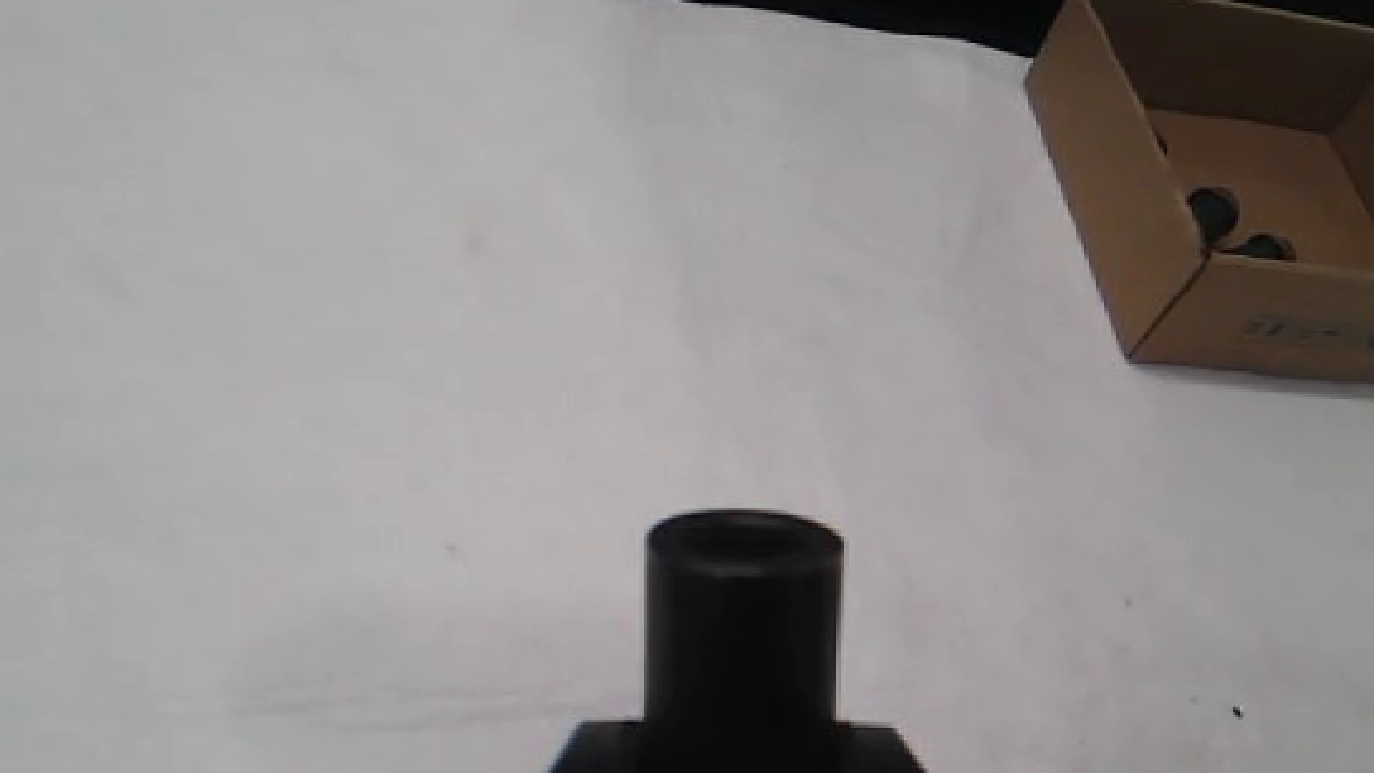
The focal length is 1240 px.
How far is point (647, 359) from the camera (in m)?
0.37
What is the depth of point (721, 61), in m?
0.46
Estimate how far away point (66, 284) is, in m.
0.33
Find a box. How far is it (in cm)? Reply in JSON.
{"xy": [1284, 329], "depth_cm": 41.7}
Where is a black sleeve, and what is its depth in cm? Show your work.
Position in the image: (738, 683)
Endpoints: (645, 717), (834, 717)
Size in the image = 834 - 645 = 189 px
Actual size ≈ 1.7 cm
Depth = focal length * actual size / size in the image = 1240 * 1.7 / 189 = 11.2 cm
